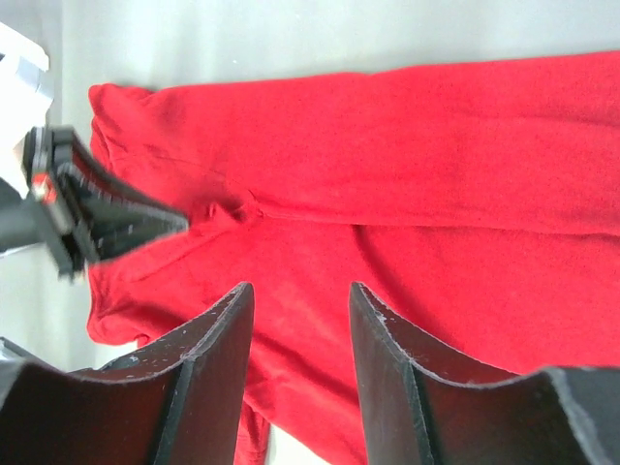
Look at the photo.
- distance camera to the red shirt @ x=455, y=164: 271 mm
- the spot at x=460, y=214 depth estimate: 273 mm
- the spot at x=293, y=296 camera distance: 351 mm
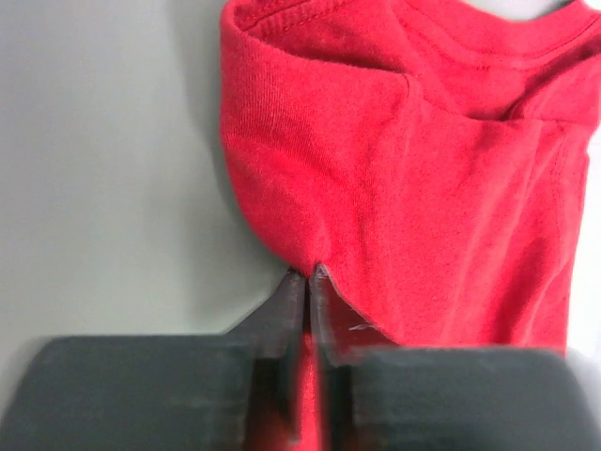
- distance camera to the red shirt @ x=413, y=188: 167 mm
- the spot at x=549, y=54 depth estimate: 201 mm
- the spot at x=115, y=218 camera distance: 116 mm
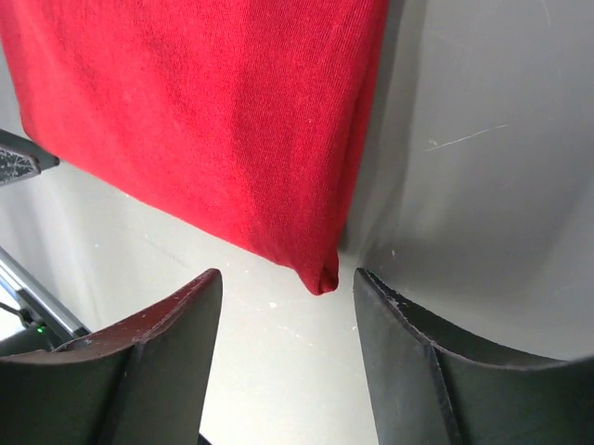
- distance camera to the spot at x=526, y=311: 118 mm
- the shirt @ x=204, y=111 depth estimate: 152 mm
- the spot at x=572, y=16 camera distance: 87 mm
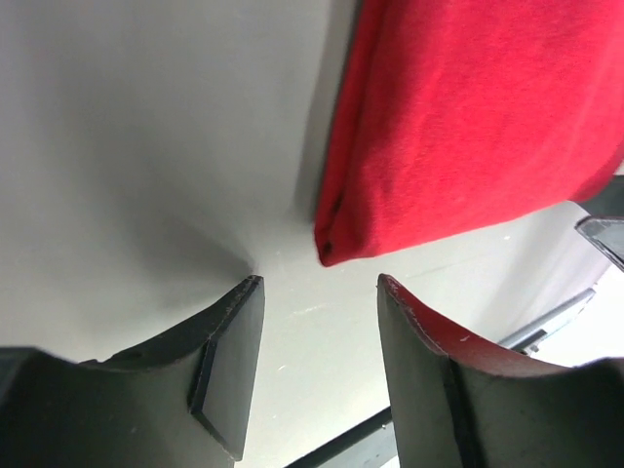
- distance camera to the spot at x=277, y=323: 180 mm
- the spot at x=466, y=279 depth estimate: 292 mm
- the spot at x=289, y=280 camera distance: 166 mm
